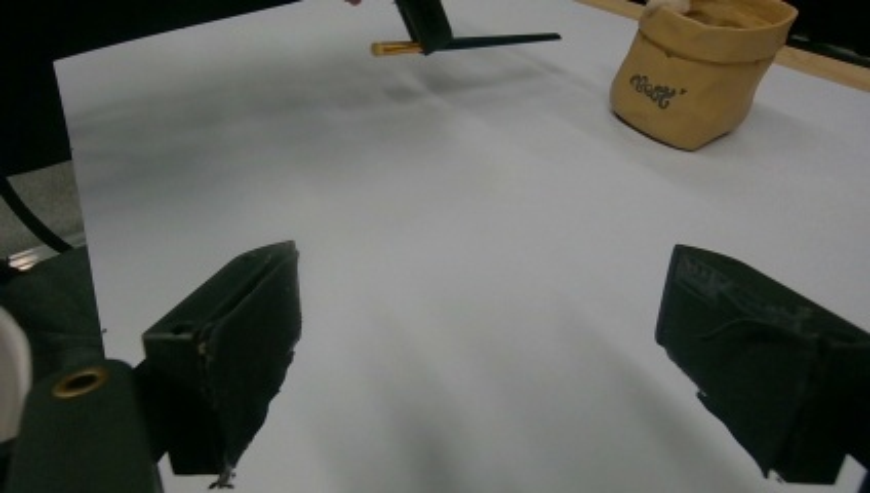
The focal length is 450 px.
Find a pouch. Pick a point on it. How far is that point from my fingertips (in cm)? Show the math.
Where the fingertips would meet: at (469, 272), depth: about 11.2 cm
Pouch: at (700, 70), depth: about 25.3 cm
Forward = object depth - fingertip depth = 25.3 - 11.2 = 14.1 cm
Right of the fingertips: about 14.3 cm
Down from the fingertips: about -10.6 cm
Total distance = sqrt(forward^2 + right^2 + down^2) = sqrt(14.1^2 + 14.3^2 + (-10.6)^2) = 22.7 cm
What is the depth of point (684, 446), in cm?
16.1
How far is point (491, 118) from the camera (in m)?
0.328
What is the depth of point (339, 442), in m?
0.169
